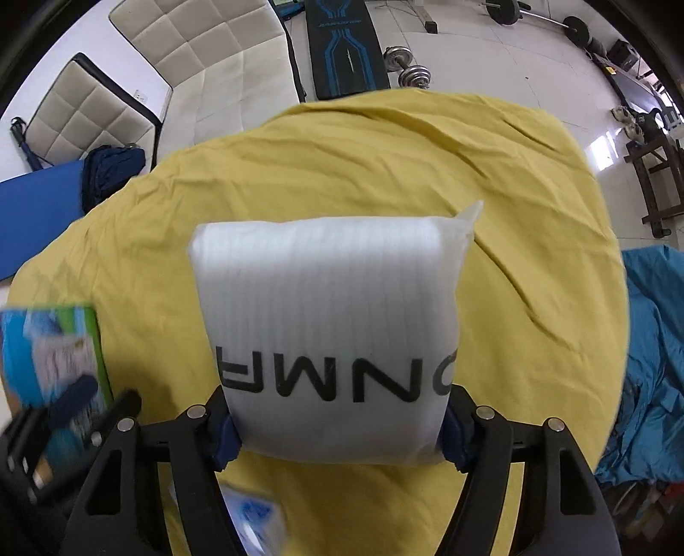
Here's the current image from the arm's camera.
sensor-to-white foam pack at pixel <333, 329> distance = 7 centimetres
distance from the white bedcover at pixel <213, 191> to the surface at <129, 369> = white bedcover not visible
